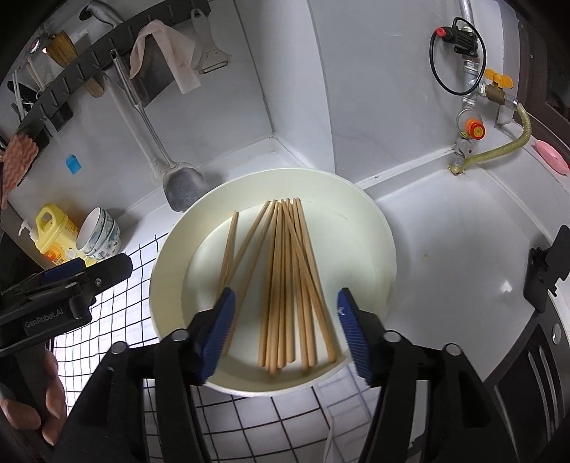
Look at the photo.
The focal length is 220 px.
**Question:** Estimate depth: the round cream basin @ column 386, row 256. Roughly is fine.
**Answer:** 208 millimeters

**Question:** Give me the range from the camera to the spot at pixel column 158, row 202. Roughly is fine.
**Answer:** 467 millimeters

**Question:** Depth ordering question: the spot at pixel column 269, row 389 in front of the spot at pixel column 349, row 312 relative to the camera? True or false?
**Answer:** false

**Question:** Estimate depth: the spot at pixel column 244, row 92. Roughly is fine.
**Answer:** 381 millimeters

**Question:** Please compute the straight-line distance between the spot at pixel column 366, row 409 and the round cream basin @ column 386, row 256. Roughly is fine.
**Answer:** 169 millimeters

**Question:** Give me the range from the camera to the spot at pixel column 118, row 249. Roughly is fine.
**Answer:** 420 millimeters

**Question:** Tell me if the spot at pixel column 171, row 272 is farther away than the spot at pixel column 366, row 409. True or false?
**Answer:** true

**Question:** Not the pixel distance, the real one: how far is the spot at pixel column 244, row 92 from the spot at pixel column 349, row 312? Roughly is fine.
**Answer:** 466 millimeters

